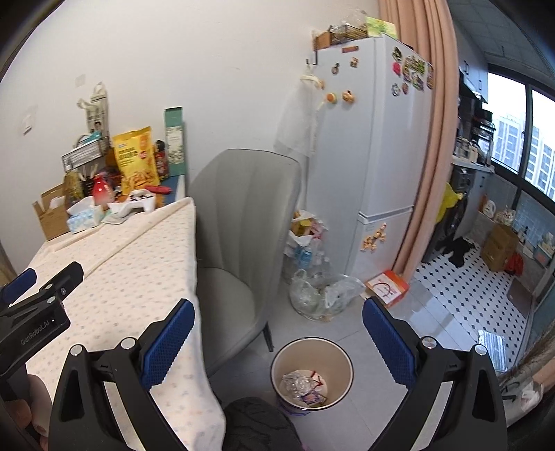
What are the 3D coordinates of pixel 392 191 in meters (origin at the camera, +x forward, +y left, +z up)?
(0.919, -0.566, 0.228)

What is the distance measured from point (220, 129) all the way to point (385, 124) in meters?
0.803

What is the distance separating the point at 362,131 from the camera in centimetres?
79.4

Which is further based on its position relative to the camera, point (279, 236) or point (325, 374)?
point (325, 374)

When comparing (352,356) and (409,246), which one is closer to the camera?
(352,356)

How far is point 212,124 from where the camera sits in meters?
0.961

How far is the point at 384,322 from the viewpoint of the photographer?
83 millimetres

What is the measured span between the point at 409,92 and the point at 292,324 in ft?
4.324

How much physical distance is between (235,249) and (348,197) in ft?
2.003

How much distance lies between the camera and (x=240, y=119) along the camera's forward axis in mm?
1002

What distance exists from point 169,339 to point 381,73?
3.183 feet

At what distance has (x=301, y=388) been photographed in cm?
63.1

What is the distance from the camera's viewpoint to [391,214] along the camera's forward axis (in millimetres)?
1008

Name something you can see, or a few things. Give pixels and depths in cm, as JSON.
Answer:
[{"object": "grey chair", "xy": [239, 250], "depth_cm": 75.9}, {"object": "round cream trash bin", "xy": [311, 373], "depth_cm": 69.8}, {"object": "fridge", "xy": [375, 146], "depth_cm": 76.1}]

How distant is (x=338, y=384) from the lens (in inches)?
22.52

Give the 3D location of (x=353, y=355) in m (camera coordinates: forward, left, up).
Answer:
(0.933, -0.393, -0.605)

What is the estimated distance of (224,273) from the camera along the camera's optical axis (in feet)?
2.707

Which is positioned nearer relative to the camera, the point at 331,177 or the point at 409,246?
the point at 331,177
